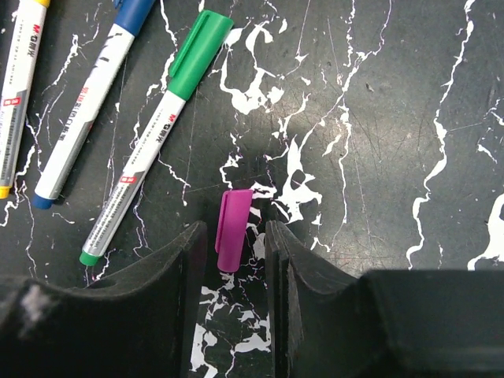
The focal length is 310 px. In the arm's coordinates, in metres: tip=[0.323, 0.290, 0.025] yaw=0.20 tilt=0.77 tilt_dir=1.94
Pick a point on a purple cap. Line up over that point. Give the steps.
Purple cap: pixel (233, 228)
Going straight down, the gripper lands at: (235, 226)
Gap right in the picture ≈ -0.001 m
Gap up in the picture ≈ 0.000 m
Picture right, in the arm's axes = (cos(yaw), sin(yaw)) = (cos(0.20), sin(0.20)) = (0.980, 0.199)
Picture up, in the arm's axes = (-sin(yaw), cos(yaw)) = (-0.199, 0.980)
Move = gap right · picture right + gap up · picture up = -0.001 · (0.980, 0.199) + 0.000 · (-0.199, 0.980) = (-0.001, 0.000) m
Target = tip + move = (0.323, 0.290) + (-0.001, 0.000) = (0.322, 0.290) m
Length of the move = √((-0.001)² + 0.000²) = 0.001 m
Lined up before moving (within 0.02 m)? 0.001 < 0.02, so yes
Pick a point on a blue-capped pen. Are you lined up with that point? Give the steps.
Blue-capped pen: pixel (87, 110)
Going straight down, the gripper lands at: (235, 226)
Gap right in the picture ≈ -0.071 m
Gap up in the picture ≈ 0.055 m
Picture right, in the arm's axes = (cos(yaw), sin(yaw)) = (cos(0.20), sin(0.20)) = (0.980, 0.199)
Picture up, in the arm's axes = (-sin(yaw), cos(yaw)) = (-0.199, 0.980)
Move = gap right · picture right + gap up · picture up = -0.071 · (0.980, 0.199) + 0.055 · (-0.199, 0.980) = (-0.081, 0.040) m
Target = tip + move = (0.323, 0.290) + (-0.081, 0.040) = (0.242, 0.330) m
Length of the move = √((-0.081)² + 0.040²) = 0.090 m
Lined up (within 0.02 m)? 0.090 ≥ 0.02, so no
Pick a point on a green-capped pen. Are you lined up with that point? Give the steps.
Green-capped pen: pixel (157, 134)
Going straight down, the gripper lands at: (235, 226)
Gap right in the picture ≈ -0.036 m
Gap up in the picture ≈ 0.044 m
Picture right, in the arm's axes = (cos(yaw), sin(yaw)) = (cos(0.20), sin(0.20)) = (0.980, 0.199)
Picture up, in the arm's axes = (-sin(yaw), cos(yaw)) = (-0.199, 0.980)
Move = gap right · picture right + gap up · picture up = -0.036 · (0.980, 0.199) + 0.044 · (-0.199, 0.980) = (-0.044, 0.036) m
Target = tip + move = (0.323, 0.290) + (-0.044, 0.036) = (0.279, 0.326) m
Length of the move = √((-0.044)² + 0.036²) = 0.057 m
Lined up (within 0.02 m)? 0.057 ≥ 0.02, so no
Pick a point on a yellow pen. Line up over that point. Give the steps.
Yellow pen: pixel (20, 79)
Going straight down, the gripper lands at: (235, 226)
Gap right in the picture ≈ -0.104 m
Gap up in the picture ≈ 0.070 m
Picture right, in the arm's axes = (cos(yaw), sin(yaw)) = (cos(0.20), sin(0.20)) = (0.980, 0.199)
Picture up, in the arm's axes = (-sin(yaw), cos(yaw)) = (-0.199, 0.980)
Move = gap right · picture right + gap up · picture up = -0.104 · (0.980, 0.199) + 0.070 · (-0.199, 0.980) = (-0.116, 0.048) m
Target = tip + move = (0.323, 0.290) + (-0.116, 0.048) = (0.207, 0.338) m
Length of the move = √((-0.116)² + 0.048²) = 0.126 m
Lined up before moving (within 0.02 m)? 0.126 ≥ 0.02, so no
